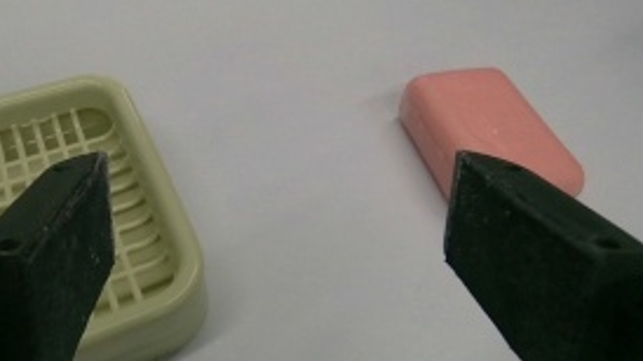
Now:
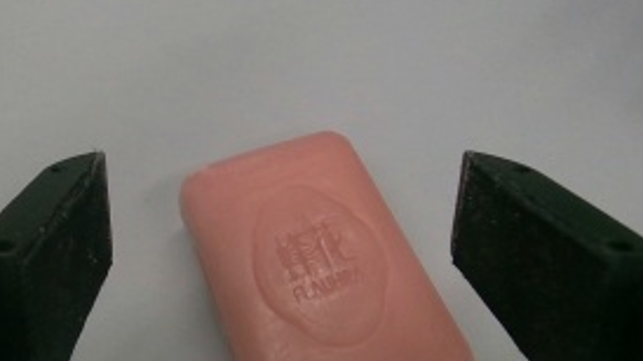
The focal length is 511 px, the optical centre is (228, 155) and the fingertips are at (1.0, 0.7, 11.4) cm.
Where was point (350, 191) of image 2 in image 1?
[508, 97]
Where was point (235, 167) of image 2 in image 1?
[442, 77]
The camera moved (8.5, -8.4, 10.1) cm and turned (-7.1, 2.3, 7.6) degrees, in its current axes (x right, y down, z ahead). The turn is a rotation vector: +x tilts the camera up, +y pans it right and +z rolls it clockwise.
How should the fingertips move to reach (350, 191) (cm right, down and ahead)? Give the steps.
Match in image 1: (508, 97)
Lens distortion: small
With the camera's turn undone = (508, 97) rotated by (7.1, -2.3, -7.6) degrees = (475, -2)
Shift in y = -2 − 191 = -193 px
Pixels from centre = -2 − 155 = -157 px
Depth = (focal length × move down − pixels from centre × move ahead) ÷ shift = (511 × (-8.4) − (-157) × 10.1) ÷ (-193) = (-4292.4 − (-1585.7)) ÷ (-193) = -2706.7 ÷ (-193) = 14.0 cm
Right of the camera = (x − centre x) × depth ÷ focal length = (350 − 228) × 14.0 ÷ 511 = 3.3 cm
Down from the camera = (y − centre y) × depth ÷ focal length = (191 − 155) × 14.0 ÷ 511 = 1.0 cm
From the fingertips = (right, down, depth) − fingertips = (3.3, 1.0, 14.0) − (1.0, 0.7, 11.4) = (2.3, 0.3, 2.6) cm
Between the fingers? no
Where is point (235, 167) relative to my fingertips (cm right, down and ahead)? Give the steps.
Match in image 1: (442, 77)
Lens distortion: small
With the camera's turn undone = (442, 77) rotated by (7.1, -2.3, -7.6) degrees = (408, -15)
Shift in y = -15 − 167 = -182 px
Pixels from centre = -15 − 155 = -170 px
Depth = (focal length × move down − pixels from centre × move ahead) ÷ shift = (511 × (-8.4) − (-170) × 10.1) ÷ (-182) = (-4292.4 − (-1717)) ÷ (-182) = -2575.4 ÷ (-182) = 14.2 cm
Right of the camera = (x − centre x) × depth ÷ focal length = (235 − 228) × 14.2 ÷ 511 = 0.2 cm
Down from the camera = (y − centre y) × depth ÷ focal length = (167 − 155) × 14.2 ÷ 511 = 0.3 cm
From the fingertips = (right, down, depth) − fingertips = (0.2, 0.3, 14.2) − (1.0, 0.7, 11.4) = (-0.8, -0.4, 2.8) cm
Between the fingers? no
